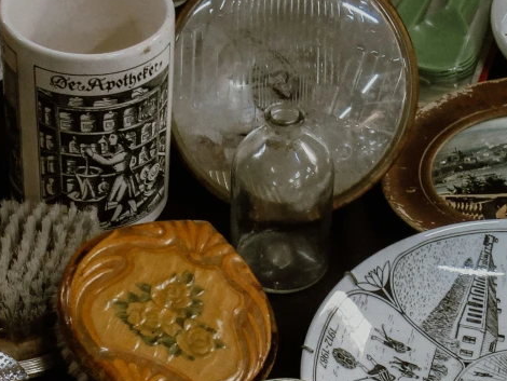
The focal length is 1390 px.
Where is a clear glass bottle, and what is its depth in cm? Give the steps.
Position in the image: (283, 201)
Edges: (281, 101), (285, 291)
Span in the image = sqrt((285 - 281)^2 + (291 - 101)^2) = 190 px
True span: about 10.5 cm
Distance from the camera = focal length * true span / span in the image = 1390 * 10.5 / 190 = 76.8 cm
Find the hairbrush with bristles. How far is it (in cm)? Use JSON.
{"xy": [145, 366], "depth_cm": 66.3}
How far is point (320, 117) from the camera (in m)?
0.81
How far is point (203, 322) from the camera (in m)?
0.69
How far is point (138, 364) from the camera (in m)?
0.66
